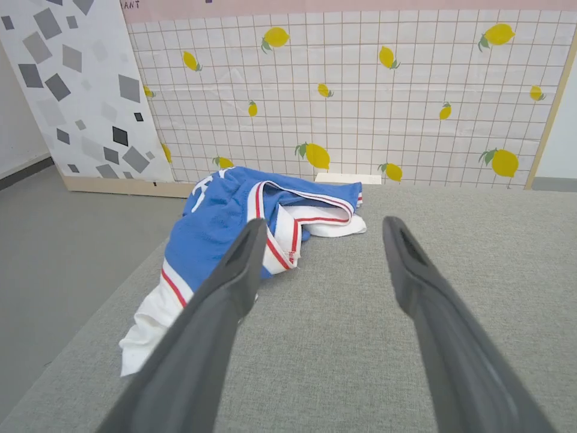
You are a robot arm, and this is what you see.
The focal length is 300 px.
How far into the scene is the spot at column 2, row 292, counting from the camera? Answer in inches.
Approximately 35.2 in.

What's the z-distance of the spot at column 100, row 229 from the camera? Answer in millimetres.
Approximately 1115 mm.

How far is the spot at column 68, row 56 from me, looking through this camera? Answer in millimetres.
Approximately 962 mm.

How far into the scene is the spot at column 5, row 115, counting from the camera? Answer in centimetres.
Approximately 139.2 cm.

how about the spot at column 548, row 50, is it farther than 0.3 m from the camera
Yes.

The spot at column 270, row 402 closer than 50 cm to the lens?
Yes.

